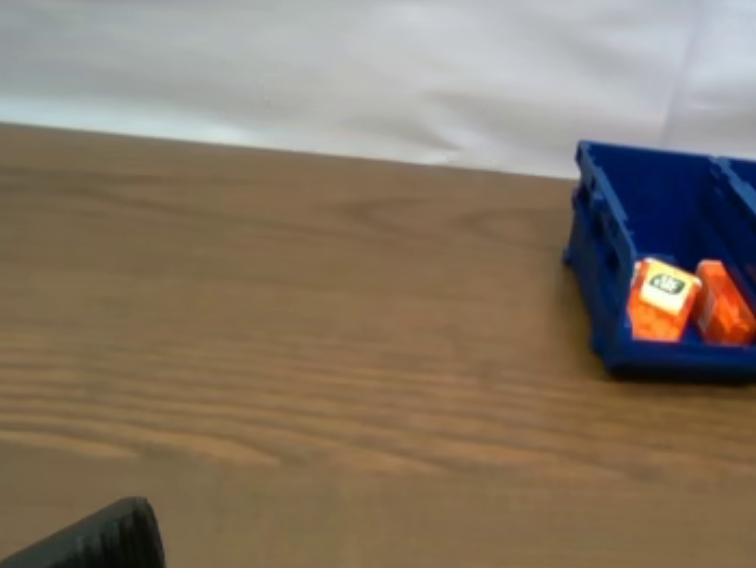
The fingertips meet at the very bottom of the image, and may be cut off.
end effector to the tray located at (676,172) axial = 40.5 centimeters
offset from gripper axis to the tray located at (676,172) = right 10.5 centimeters and down 7.0 centimeters
